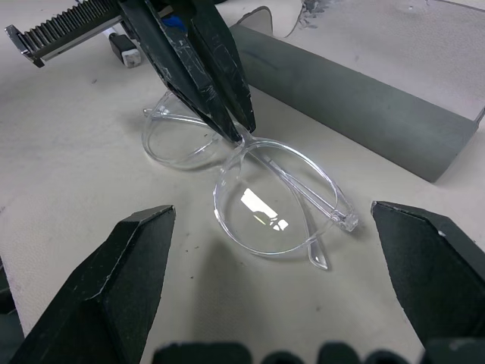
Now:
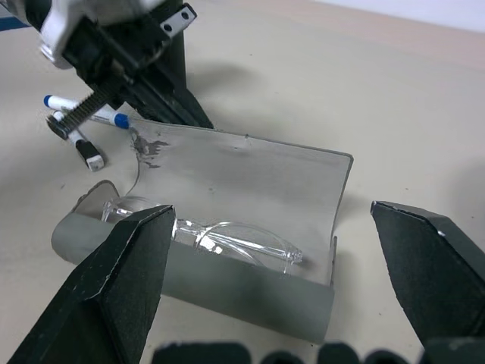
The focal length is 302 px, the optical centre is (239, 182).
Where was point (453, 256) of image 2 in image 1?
on the gripper
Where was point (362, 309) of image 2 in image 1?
hidden
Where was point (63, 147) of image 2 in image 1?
[93, 54]
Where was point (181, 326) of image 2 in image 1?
[226, 244]
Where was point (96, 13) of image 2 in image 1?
out of view
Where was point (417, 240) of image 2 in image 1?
on the gripper
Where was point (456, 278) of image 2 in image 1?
on the gripper
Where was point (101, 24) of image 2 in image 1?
out of view
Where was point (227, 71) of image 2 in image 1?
out of view
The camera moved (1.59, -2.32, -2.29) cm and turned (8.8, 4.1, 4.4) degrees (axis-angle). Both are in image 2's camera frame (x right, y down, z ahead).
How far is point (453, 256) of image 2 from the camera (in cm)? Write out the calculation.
Match in image 1: it moves with the camera, so can't triangulate
Depth ~ 6.6 cm
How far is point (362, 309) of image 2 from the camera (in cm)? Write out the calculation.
Match in image 1: hidden, so can't triangulate
Depth ~ 15.0 cm
